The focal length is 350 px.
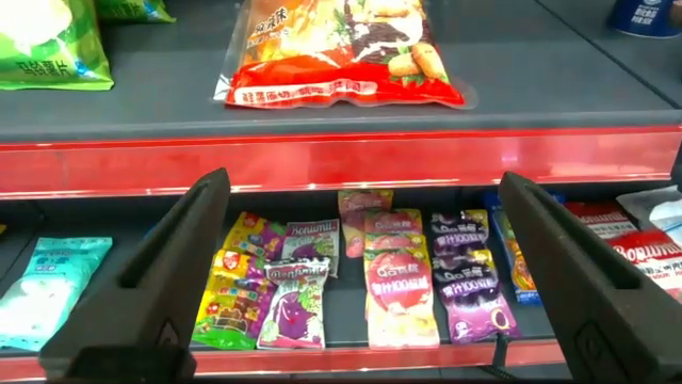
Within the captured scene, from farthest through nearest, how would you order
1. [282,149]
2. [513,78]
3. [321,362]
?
[321,362] → [513,78] → [282,149]

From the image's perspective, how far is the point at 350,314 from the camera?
57.7 centimetres

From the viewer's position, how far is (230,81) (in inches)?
10.57

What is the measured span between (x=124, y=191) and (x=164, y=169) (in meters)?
0.04

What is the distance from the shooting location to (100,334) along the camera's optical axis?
67 mm

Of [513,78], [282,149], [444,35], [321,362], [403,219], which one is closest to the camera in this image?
[282,149]

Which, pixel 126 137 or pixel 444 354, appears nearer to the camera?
pixel 126 137

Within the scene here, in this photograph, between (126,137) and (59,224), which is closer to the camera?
(126,137)

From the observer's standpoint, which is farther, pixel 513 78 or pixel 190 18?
pixel 190 18

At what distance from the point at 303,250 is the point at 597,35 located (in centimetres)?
50.9

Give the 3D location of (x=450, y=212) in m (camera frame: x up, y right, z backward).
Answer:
(-0.028, 0.218, -0.702)

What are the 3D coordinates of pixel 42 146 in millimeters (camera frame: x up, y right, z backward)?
(37, -207, -244)

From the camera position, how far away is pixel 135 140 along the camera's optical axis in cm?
24.5

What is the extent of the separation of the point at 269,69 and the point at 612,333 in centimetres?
24.5

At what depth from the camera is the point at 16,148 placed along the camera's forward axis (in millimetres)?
243

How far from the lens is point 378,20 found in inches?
9.52

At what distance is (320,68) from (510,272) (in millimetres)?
520

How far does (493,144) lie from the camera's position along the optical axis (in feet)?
0.80

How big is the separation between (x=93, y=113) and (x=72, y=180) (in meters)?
0.05

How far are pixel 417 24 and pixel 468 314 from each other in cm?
46.6

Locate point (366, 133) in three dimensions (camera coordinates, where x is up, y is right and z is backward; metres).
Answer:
(0.045, 0.017, -0.242)

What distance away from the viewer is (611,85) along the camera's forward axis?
0.29 m

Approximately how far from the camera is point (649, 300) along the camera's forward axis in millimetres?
77
